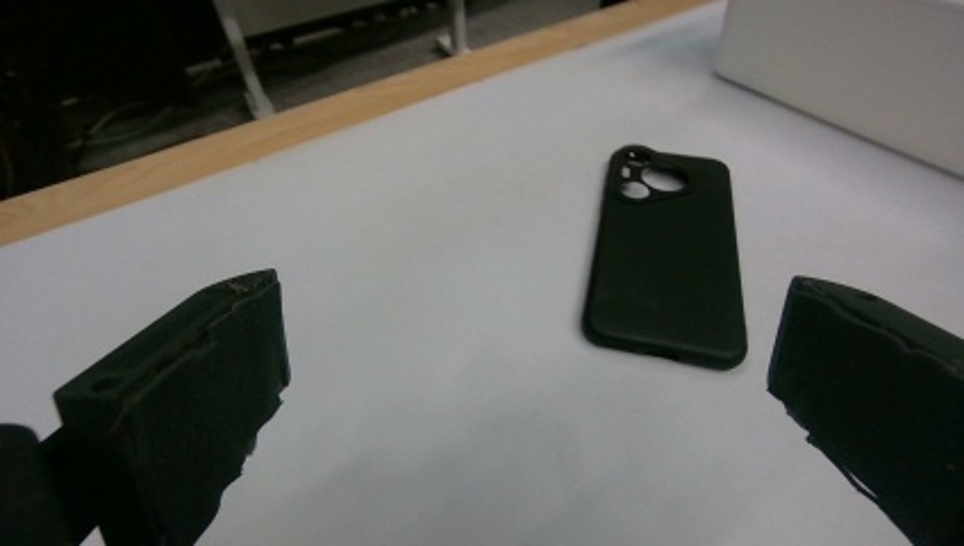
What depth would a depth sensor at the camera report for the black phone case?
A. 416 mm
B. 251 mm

B. 251 mm

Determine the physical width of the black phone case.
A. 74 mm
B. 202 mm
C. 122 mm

A. 74 mm

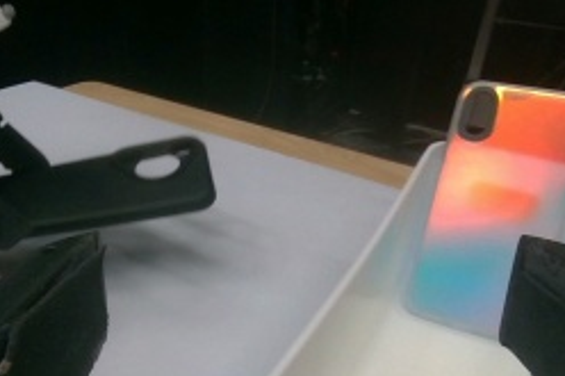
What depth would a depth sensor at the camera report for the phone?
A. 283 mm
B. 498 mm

A. 283 mm

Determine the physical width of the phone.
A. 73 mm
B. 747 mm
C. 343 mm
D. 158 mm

A. 73 mm

